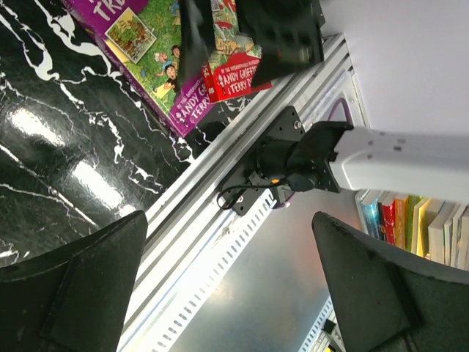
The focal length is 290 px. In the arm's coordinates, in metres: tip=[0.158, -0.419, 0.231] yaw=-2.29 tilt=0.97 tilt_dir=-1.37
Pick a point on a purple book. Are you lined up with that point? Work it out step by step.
Purple book: at (137, 32)
Going straight down, the gripper lands at: (102, 172)
Error right in the image ≈ 0.034 m
Error up in the image ≈ 0.144 m
Image right, in the arm's axes = (cos(yaw), sin(yaw)) = (cos(-2.29), sin(-2.29)) = (-0.659, -0.752)
Image up, in the arm's axes = (-sin(yaw), cos(yaw)) = (0.752, -0.659)
Move = error right * image right + error up * image up = 0.034 * (-0.659, -0.752) + 0.144 * (0.752, -0.659) = (0.086, -0.120) m
New position = tip + move = (0.158, -0.419) + (0.086, -0.120) = (0.244, -0.539) m
Length of the move = sqrt(0.086^2 + (-0.120)^2) = 0.148 m
Lined up (within 0.02 m)? 0.148 >= 0.02, so no
